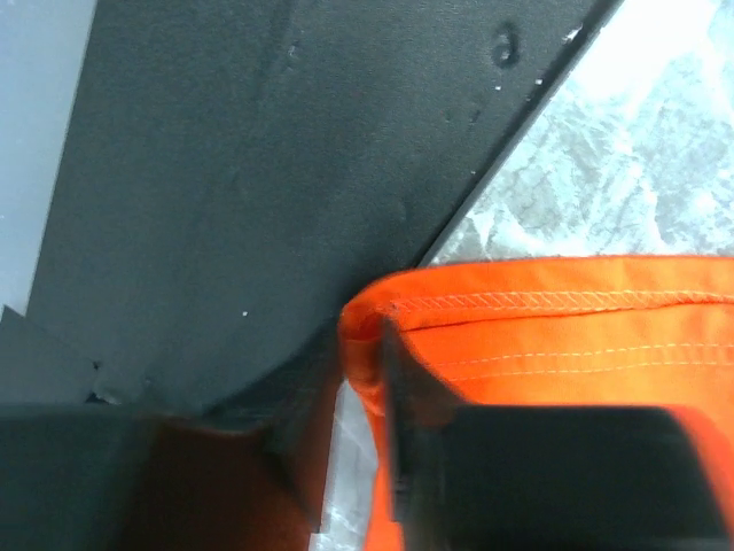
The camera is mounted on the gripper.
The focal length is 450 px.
est. distance the t-shirt at (574,323) to the spot at (255,18) (millimetres): 126
lens-to-spot at (559,372) distance (millimetres): 142
viewer distance to the t-shirt at (574,323) (millimetres): 137
foreground pick, the spot at (338,36) vs the spot at (310,289): spot at (338,36)
the spot at (686,356) depth (from camera) (millimetres): 134
depth of the spot at (205,94) (millimetres): 130
